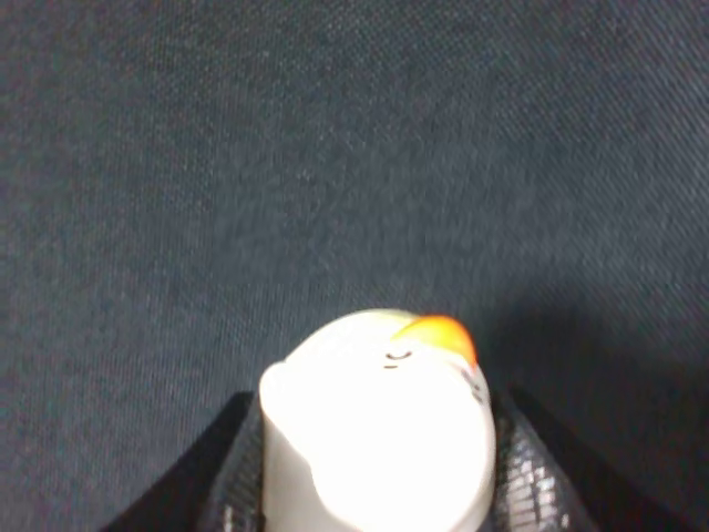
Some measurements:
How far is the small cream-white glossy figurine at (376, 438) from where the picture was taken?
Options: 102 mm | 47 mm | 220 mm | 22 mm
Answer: 102 mm
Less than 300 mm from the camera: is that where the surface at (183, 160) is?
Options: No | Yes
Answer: Yes
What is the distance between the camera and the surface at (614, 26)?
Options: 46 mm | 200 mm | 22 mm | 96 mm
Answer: 200 mm
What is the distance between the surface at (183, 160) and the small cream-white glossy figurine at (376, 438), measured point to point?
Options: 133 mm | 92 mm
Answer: 133 mm
